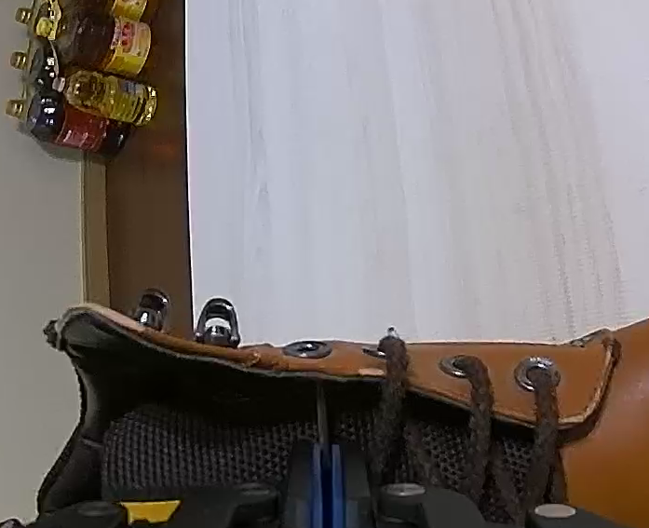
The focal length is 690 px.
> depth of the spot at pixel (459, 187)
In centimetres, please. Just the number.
30.9
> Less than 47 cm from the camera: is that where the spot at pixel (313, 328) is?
yes
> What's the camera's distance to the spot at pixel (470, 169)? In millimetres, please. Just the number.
305
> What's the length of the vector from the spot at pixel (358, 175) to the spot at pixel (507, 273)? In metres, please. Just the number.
0.102
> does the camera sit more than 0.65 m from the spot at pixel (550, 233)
no
